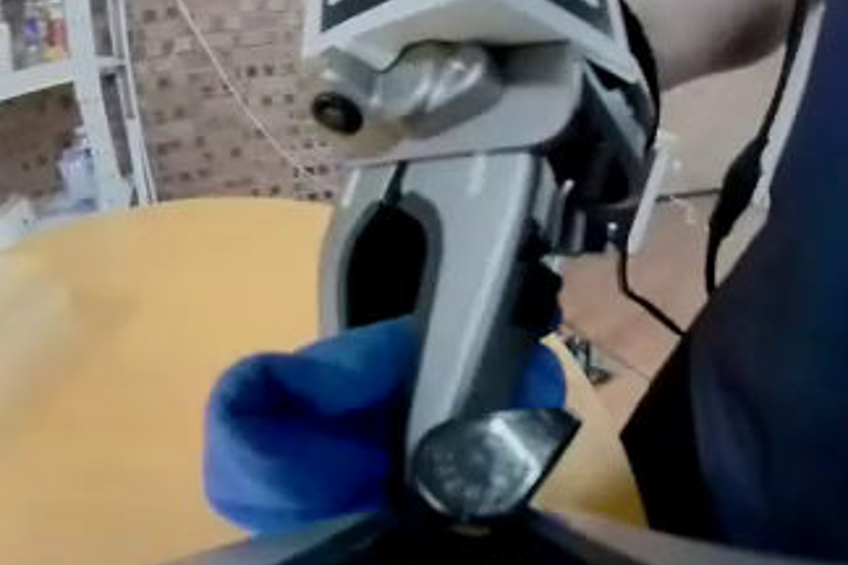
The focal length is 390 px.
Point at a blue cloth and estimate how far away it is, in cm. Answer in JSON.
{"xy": [299, 430], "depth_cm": 10.3}
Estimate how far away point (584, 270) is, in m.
2.037
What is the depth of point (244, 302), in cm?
39.0
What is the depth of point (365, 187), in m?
0.143
